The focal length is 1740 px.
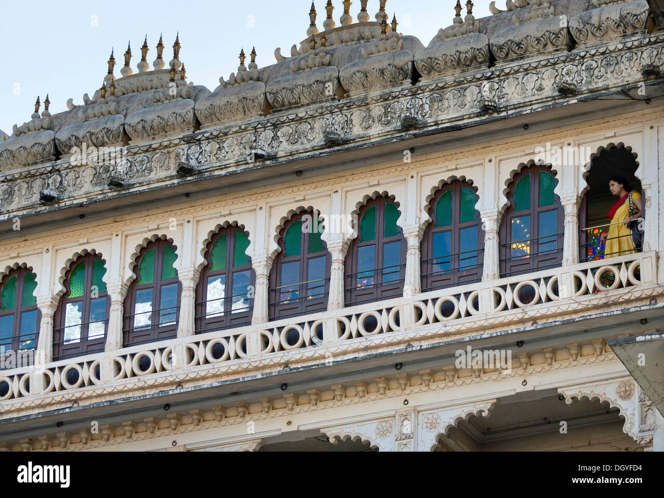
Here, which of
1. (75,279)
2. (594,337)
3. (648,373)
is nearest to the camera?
(648,373)

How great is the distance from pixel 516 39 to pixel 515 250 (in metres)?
2.36

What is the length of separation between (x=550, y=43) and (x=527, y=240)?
2.19 meters

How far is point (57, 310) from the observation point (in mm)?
20902

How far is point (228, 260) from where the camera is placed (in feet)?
66.2

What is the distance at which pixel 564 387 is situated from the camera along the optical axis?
1782 centimetres

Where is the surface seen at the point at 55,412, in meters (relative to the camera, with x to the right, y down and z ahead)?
(-3.13, 1.86, 19.73)

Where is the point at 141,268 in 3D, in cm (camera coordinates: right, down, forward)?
(-226, 23, 2065)

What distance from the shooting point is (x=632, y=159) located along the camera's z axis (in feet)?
65.8

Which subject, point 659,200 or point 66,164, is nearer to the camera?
point 659,200

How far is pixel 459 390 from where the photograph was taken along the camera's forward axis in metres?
18.3

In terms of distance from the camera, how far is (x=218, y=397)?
19.3 metres

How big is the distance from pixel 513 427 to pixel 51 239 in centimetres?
607

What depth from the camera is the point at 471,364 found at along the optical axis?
18.1 meters

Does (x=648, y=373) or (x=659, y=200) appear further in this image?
(x=659, y=200)

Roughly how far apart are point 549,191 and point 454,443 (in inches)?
114

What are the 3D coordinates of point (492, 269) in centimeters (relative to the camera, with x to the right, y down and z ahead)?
(171, 21, 1853)

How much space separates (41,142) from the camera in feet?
71.0

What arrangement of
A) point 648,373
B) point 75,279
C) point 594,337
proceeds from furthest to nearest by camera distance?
1. point 75,279
2. point 594,337
3. point 648,373

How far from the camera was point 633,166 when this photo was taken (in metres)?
20.3

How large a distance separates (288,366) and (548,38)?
4.55m

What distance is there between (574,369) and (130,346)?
541cm
